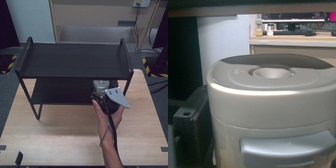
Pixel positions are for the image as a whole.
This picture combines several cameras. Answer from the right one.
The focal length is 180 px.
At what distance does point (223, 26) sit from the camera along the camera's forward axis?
158.7 centimetres

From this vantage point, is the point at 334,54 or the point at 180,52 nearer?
the point at 334,54

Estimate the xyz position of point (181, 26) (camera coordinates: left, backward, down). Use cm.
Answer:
(58.5, -147.1, -47.8)

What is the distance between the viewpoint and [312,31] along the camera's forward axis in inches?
63.43

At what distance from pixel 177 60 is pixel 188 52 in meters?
0.150

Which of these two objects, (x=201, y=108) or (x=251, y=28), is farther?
(x=251, y=28)

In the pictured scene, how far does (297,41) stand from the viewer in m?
1.413

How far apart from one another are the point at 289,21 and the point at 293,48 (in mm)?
429

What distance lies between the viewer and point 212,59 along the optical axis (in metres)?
1.734

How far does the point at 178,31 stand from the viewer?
4.902 ft

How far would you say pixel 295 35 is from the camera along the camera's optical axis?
1.571 m

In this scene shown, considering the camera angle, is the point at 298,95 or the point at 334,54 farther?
the point at 334,54

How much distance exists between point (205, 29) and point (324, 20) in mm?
1121

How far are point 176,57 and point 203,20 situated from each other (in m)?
0.416

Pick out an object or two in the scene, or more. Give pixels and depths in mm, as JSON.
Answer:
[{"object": "canister", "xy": [276, 99], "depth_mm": 62}]

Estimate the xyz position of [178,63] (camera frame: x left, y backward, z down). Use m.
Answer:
(0.668, -1.610, -0.181)

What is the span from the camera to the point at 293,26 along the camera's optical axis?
5.845 ft

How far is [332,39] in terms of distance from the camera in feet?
4.523
